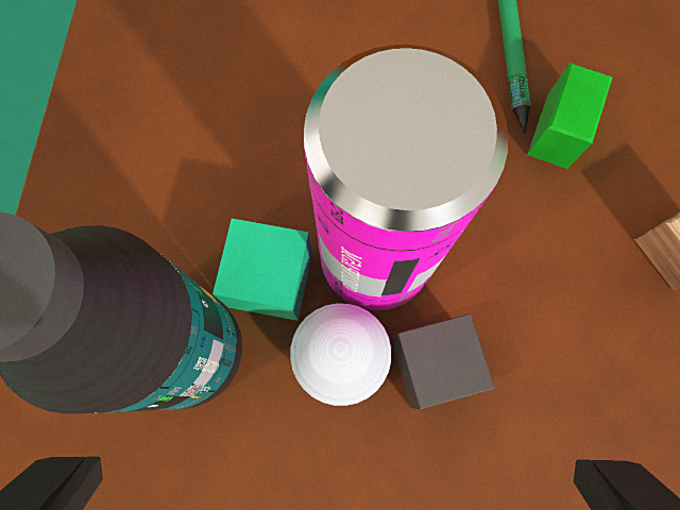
Question: Find the depth of the pen seen at (514, 61). Give it in m. Leave out the unit.
Answer: 0.287

Question: Need depth of the bottle seen at (106, 323) from the camera. Give it in m. Leave out the unit.
Answer: 0.135

Question: Estimate how far from the lens the block seen at (264, 269) is. Give it in m. Leave out the unit.
Answer: 0.234

Question: For this photo, is the can seen at (398, 167) or the ball seen at (340, 354) closer to the camera?
Answer: can

Question: Estimate the distance from the camera to the spot at pixel (558, 368). Give it in m. Leave out the unit.
Answer: 0.257

Question: Is the camera more than 0.1 m away from the spot at pixel (362, 412)? Reply YES or NO.
Answer: YES

